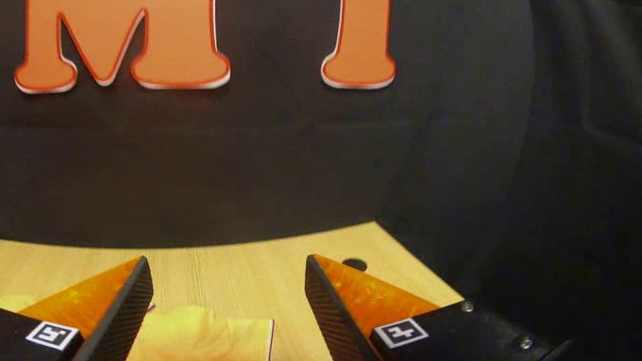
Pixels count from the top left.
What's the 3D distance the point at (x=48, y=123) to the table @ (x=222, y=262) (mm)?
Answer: 427
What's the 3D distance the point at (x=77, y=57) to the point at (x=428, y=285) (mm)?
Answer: 740
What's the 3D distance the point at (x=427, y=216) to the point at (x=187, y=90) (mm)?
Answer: 719
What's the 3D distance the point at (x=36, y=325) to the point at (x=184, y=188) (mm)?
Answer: 466
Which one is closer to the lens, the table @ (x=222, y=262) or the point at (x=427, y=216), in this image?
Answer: table @ (x=222, y=262)
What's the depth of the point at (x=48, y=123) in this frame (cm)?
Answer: 32.1
